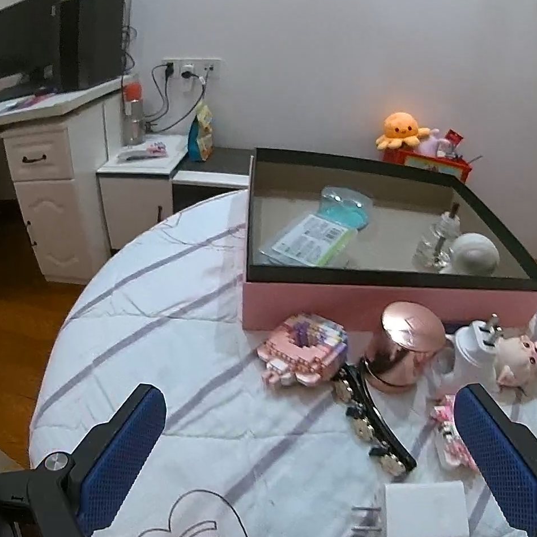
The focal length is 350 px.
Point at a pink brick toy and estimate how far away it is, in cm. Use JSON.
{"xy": [304, 350], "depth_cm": 22.1}
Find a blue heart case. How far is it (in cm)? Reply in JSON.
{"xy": [344, 205], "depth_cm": 36.9}
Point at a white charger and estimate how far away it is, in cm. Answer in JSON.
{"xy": [420, 517], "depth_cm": 14.8}
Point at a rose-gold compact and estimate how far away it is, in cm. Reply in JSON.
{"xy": [406, 344], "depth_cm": 20.9}
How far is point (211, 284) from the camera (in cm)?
29.0
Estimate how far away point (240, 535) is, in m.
0.15
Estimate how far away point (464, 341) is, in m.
0.22
